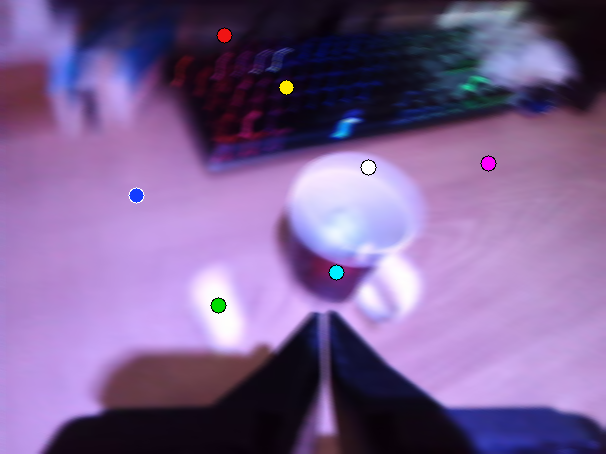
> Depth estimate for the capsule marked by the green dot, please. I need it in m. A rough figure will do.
0.28
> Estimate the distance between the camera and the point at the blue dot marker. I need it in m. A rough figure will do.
0.32
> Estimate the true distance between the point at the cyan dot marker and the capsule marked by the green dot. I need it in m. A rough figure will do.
0.08
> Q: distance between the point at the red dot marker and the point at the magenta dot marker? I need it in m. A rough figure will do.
0.27
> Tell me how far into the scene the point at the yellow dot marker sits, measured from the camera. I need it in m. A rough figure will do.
0.37
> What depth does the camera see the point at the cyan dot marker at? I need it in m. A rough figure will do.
0.27
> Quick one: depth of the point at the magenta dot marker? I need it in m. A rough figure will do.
0.41
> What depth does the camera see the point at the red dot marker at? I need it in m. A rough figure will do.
0.39
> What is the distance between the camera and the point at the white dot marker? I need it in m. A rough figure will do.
0.30
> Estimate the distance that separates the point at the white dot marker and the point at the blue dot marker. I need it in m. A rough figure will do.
0.17
